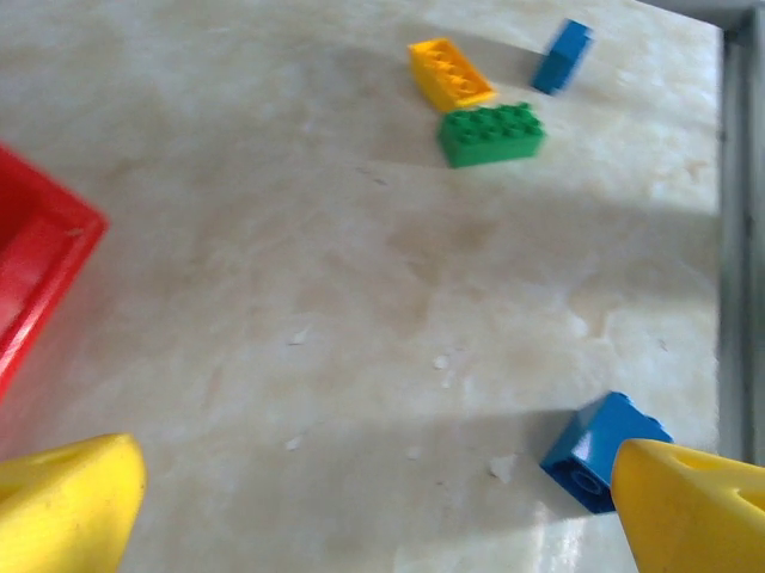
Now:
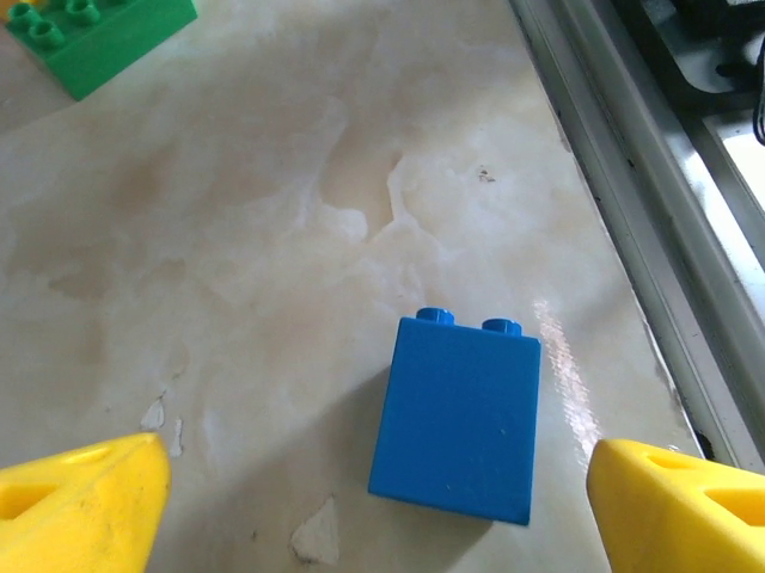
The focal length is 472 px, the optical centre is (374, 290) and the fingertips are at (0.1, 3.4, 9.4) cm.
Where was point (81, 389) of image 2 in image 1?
[408, 327]
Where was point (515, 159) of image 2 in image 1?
[683, 346]
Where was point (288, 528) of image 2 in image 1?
[489, 455]
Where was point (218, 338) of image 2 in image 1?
[486, 343]
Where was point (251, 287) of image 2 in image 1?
[513, 327]
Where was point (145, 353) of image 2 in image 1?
[446, 328]
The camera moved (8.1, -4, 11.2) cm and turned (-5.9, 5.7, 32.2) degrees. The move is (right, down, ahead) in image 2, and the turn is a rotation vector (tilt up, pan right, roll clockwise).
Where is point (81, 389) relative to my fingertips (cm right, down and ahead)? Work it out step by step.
Same point in image 1: (408, 327)
Lens distortion: small
Corrected for the turn = (408, 327) rotated by (5.9, -5.7, -32.2) degrees = (364, 270)
Disparity in x = 364 - 81 = 283 px
Pixels from centre = 364 - 374 = -10 px
Depth = (focal length * move right - pixels from centre * move ahead) / disparity = (472 * 8.1 - (-10) * 11.2) / 283 = (3823.2 - (-112)) / 283 = 3935.2 / 283 = 13.9 cm
Right of the camera = (x - centre x) * depth / focal length = (81 - 374) * 13.9 / 472 = -8.6 cm
Down from the camera = (y - centre y) * depth / focal length = (389 - 290) * 13.9 / 472 = 2.9 cm
From the fingertips = (right, down, depth) - fingertips = (-8.6, 2.9, 13.9) - (0.1, 3.4, 9.4) = (-8.7, -0.5, 4.5) cm
Would the fingertips close on that exact spot? no
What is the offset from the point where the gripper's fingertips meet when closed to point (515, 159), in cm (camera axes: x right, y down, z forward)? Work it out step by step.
Same point in image 1: (683, 346)
Lens distortion: small
Corrected for the turn = (683, 346) rotated by (5.9, -5.7, -32.2) degrees = (595, 145)
Disparity in x = 595 - 515 = 80 px
Pixels from centre = 595 - 374 = 221 px
Depth = (focal length * move right - pixels from centre * move ahead) / disparity = (472 * 8.1 - 221 * 11.2) / 80 = (3823.2 - 2475.2) / 80 = 1348 / 80 = 16.9 cm
Right of the camera = (x - centre x) * depth / focal length = (515 - 374) * 16.9 / 472 = 5.0 cm
Down from the camera = (y - centre y) * depth / focal length = (159 - 290) * 16.9 / 472 = -4.7 cm
From the fingertips = (right, down, depth) - fingertips = (5.0, -4.7, 16.9) - (0.1, 3.4, 9.4) = (4.9, -8.1, 7.5) cm
Would the fingertips close on that exact spot? no
